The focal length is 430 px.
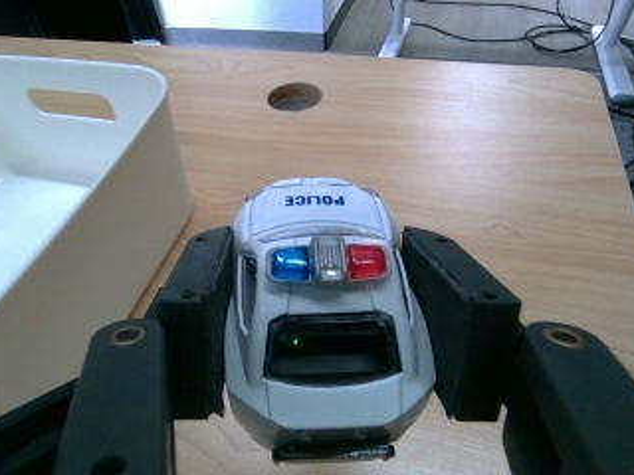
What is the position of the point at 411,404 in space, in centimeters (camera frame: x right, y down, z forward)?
(1.6, 2.9, 7.7)

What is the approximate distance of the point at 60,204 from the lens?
11.92 inches

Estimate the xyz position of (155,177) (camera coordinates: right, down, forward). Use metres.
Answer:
(-0.088, -0.033, 0.227)

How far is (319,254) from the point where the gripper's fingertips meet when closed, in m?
0.029

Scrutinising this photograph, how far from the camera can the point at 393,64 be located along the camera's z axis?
0.419 metres

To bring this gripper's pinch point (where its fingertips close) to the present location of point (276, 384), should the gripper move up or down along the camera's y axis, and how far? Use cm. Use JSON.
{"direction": "down", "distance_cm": 2.0}

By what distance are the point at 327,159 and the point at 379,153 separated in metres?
0.039

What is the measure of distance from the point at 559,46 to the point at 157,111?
5.963ft

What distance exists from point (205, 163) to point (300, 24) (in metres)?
1.559

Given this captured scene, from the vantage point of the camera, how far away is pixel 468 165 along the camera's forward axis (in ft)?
1.034

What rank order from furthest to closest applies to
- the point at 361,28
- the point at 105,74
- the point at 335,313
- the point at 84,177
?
the point at 361,28
the point at 84,177
the point at 105,74
the point at 335,313

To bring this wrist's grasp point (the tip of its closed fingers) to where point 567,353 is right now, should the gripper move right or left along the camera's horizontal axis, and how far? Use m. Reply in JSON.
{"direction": "right", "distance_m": 0.037}

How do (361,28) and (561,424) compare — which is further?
(361,28)

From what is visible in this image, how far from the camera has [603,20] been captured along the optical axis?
67.58 inches

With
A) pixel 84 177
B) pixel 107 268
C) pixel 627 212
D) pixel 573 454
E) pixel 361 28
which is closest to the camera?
pixel 573 454

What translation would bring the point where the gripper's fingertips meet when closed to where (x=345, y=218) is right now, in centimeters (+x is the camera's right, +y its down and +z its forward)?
(0.7, -1.0, -2.2)

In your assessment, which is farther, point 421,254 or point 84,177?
point 84,177

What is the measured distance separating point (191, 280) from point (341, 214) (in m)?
0.034

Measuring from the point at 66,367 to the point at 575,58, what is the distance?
1845mm

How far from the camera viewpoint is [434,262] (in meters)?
0.087

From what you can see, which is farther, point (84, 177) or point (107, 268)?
point (84, 177)

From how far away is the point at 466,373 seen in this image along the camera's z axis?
0.075 metres

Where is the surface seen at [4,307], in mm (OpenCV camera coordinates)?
(-111, 25, 143)

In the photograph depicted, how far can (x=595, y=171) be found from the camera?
12.10 inches

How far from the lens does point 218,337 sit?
0.261 ft

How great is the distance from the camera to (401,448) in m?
0.192

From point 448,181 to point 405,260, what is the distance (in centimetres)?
22.4
